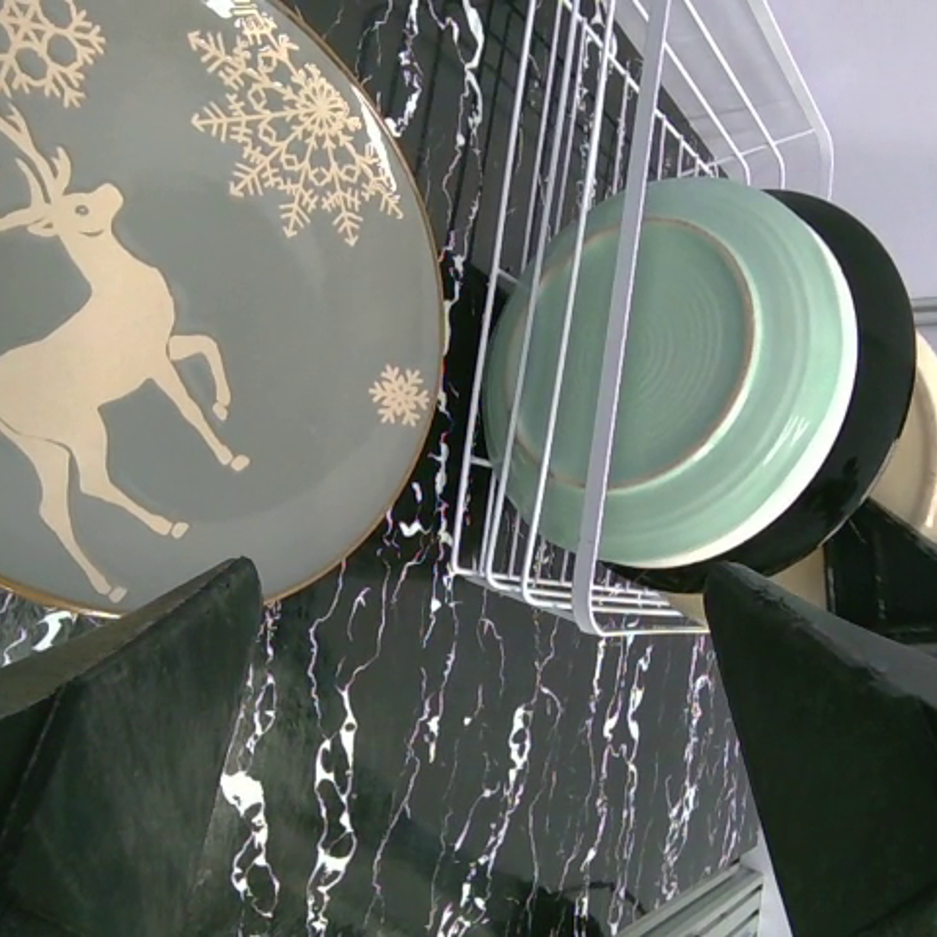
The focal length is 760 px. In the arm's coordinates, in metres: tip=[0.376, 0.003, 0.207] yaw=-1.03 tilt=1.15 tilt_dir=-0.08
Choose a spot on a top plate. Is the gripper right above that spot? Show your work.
Top plate: at (157, 291)
Where the gripper would land: (129, 526)
Offset right in the picture ≈ 0.013 m
Offset up in the picture ≈ 0.075 m
Picture right, in the arm's axes = (cos(yaw), sin(yaw)) = (cos(-1.03), sin(-1.03)) = (0.515, -0.857)
Picture up, in the arm's axes = (-sin(yaw), cos(yaw)) = (0.857, 0.515)
Move = offset right · picture right + offset up · picture up = 0.013 · (0.515, -0.857) + 0.075 · (0.857, 0.515) = (0.071, 0.027) m
New position = tip + move = (0.376, 0.003) + (0.071, 0.027) = (0.447, 0.030) m
Distance to move = √(0.071² + 0.027²) = 0.076 m
Lined up (within 0.02 m)? 0.076 ≥ 0.02, so no
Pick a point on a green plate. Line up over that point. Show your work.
Green plate: at (742, 332)
Where the gripper would land: (129, 526)
Offset right in the picture ≈ 0.214 m
Offset up in the picture ≈ 0.079 m
Picture right, in the arm's axes = (cos(yaw), sin(yaw)) = (cos(-1.03), sin(-1.03)) = (0.515, -0.857)
Picture up, in the arm's axes = (-sin(yaw), cos(yaw)) = (0.857, 0.515)
Move = offset right · picture right + offset up · picture up = 0.214 · (0.515, -0.857) + 0.079 · (0.857, 0.515) = (0.178, -0.143) m
New position = tip + move = (0.376, 0.003) + (0.178, -0.143) = (0.554, -0.140) m
Distance to move = √(0.178² + (-0.143)²) = 0.228 m
Already lined up (within 0.02 m)? 0.228 ≥ 0.02, so no
